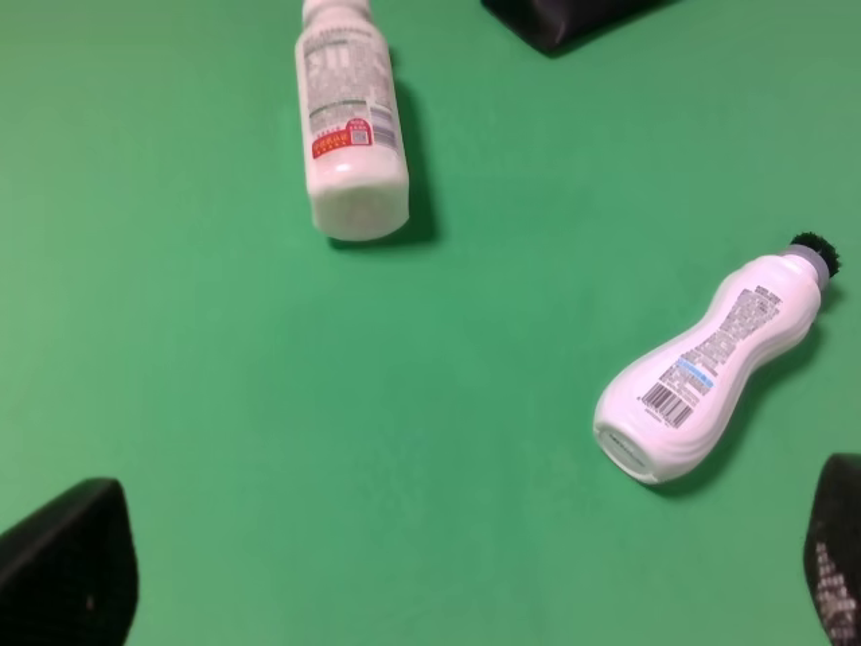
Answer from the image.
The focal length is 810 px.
Q: For alignment with the curvy bottle at [712, 362], is a rightward move of the end effector required?
A: Yes.
Q: Tell me how much farther the gripper must advance to line up with the curvy bottle at [712, 362].
A: 0.210 metres.
